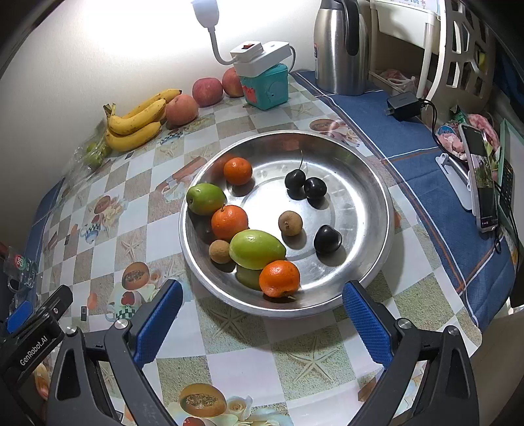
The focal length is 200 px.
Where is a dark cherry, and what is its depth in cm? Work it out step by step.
Location: (315, 188)
Endpoints: (303, 188), (326, 188)
Size in pixels = 326 - 303 = 23 px
Real size: about 2.7 cm
Depth = focal length * real size / size in pixels = 200 * 2.7 / 23 = 23.5 cm
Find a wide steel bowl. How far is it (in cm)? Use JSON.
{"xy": [357, 206], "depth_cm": 21.6}
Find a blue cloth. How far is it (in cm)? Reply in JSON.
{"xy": [372, 125], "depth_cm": 29.0}
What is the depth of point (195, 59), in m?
0.355
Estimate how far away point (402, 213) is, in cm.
20.4
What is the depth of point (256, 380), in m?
0.147
